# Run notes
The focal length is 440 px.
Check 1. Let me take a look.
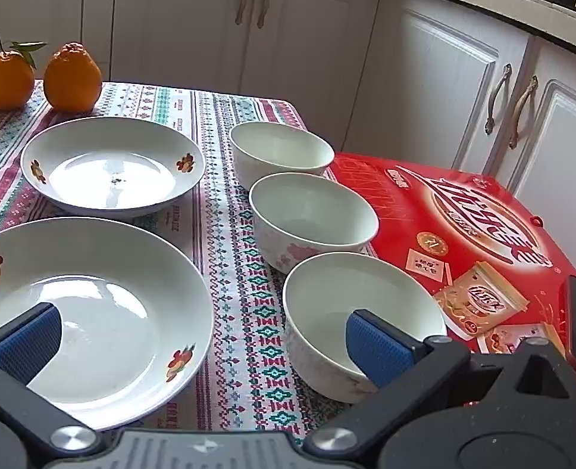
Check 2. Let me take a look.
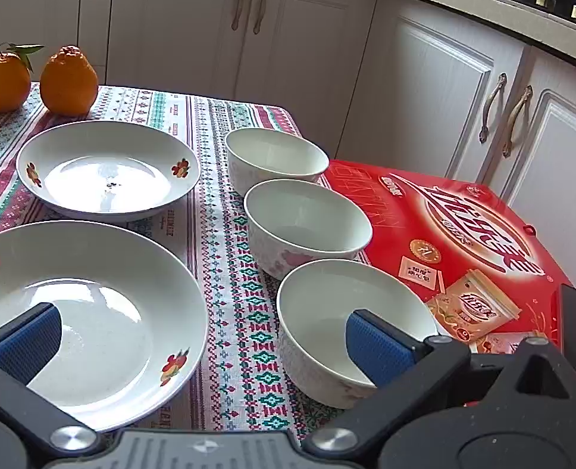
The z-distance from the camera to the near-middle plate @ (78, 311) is 0.278 m.
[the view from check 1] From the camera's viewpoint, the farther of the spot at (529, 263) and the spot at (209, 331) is the spot at (529, 263).
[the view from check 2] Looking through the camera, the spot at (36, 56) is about 1.006 m away.
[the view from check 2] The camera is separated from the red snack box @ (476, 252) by 0.516 m.
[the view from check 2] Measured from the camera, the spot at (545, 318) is 0.446 m away.
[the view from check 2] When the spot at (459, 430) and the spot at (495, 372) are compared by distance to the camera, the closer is the spot at (459, 430).
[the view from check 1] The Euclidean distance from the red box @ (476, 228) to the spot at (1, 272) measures 0.522 m.
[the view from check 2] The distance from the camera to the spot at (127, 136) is 0.463 m.
